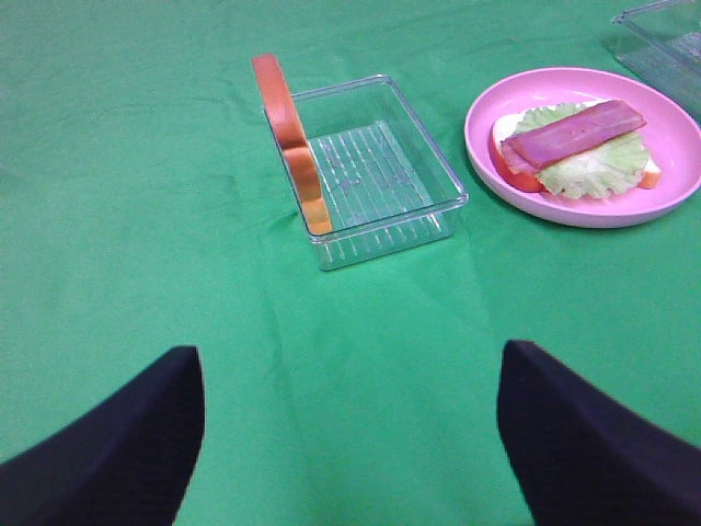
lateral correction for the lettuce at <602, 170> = 0.226 meters right.
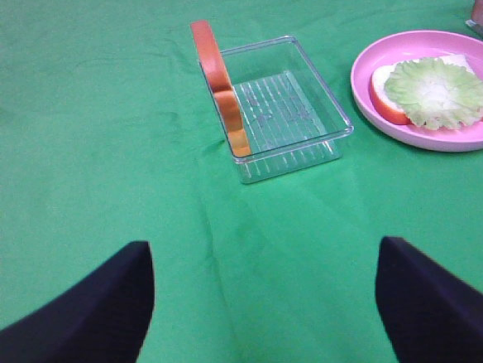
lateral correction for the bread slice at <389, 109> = 0.154 meters right.
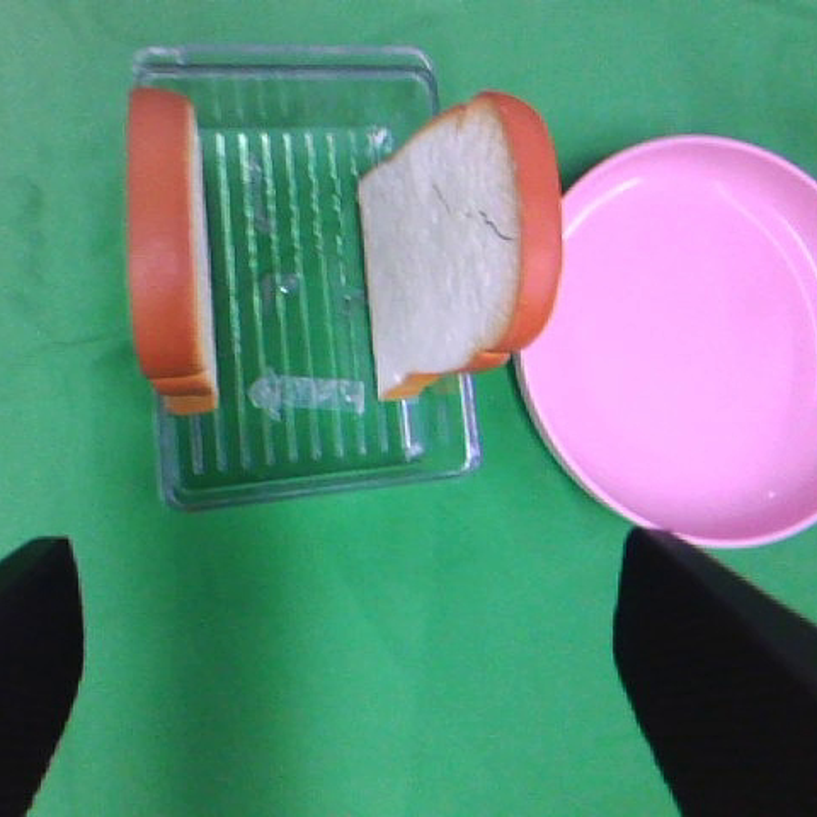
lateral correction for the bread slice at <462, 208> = 0.046 meters right.
